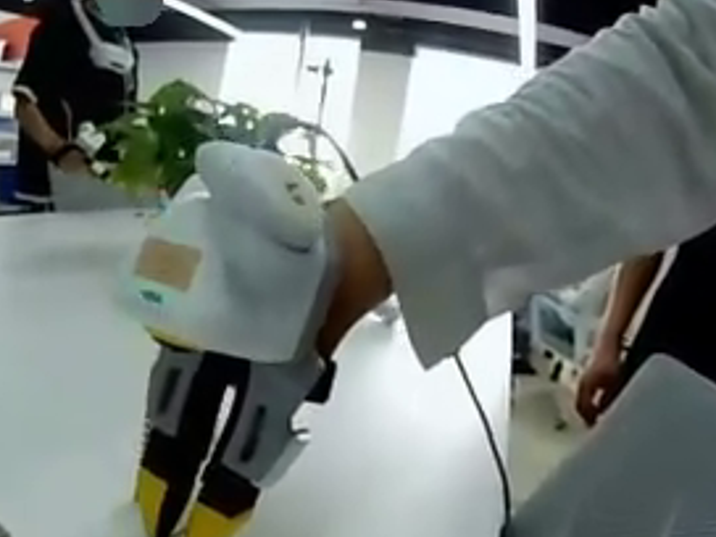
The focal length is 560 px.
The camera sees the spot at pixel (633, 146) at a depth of 289 mm.
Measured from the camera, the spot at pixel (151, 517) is 246 mm away.
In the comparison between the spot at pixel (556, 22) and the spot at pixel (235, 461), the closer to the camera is the spot at pixel (235, 461).
